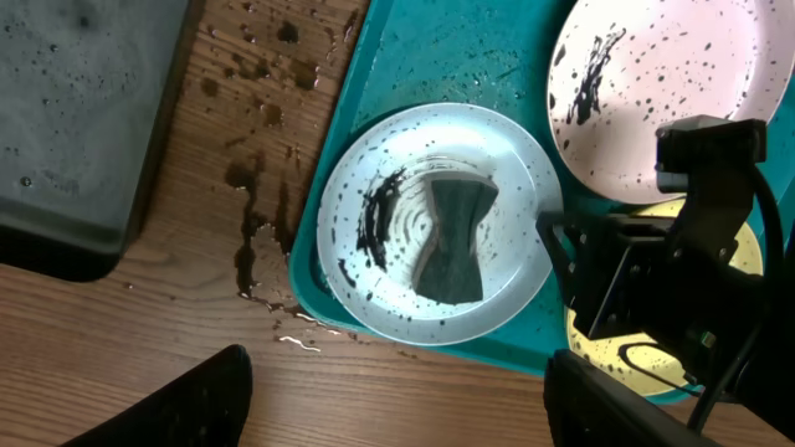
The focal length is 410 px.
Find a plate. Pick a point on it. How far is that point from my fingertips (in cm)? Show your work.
Where the fingertips would meet: at (394, 367), depth: about 9.5 cm
Plate: at (449, 137), depth: about 29.5 cm
Ahead = object depth - fingertip depth = 29.5 - 9.5 = 20.0 cm
Right of the fingertips: about 3.8 cm
Down from the fingertips: about -9.8 cm
Straight-line distance = sqrt(ahead^2 + right^2 + down^2) = sqrt(20.0^2 + 3.8^2 + (-9.8)^2) = 22.6 cm
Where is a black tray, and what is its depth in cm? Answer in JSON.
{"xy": [95, 54], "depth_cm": 24.8}
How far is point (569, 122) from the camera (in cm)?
30.4
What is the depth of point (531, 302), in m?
0.348
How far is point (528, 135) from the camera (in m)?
0.284
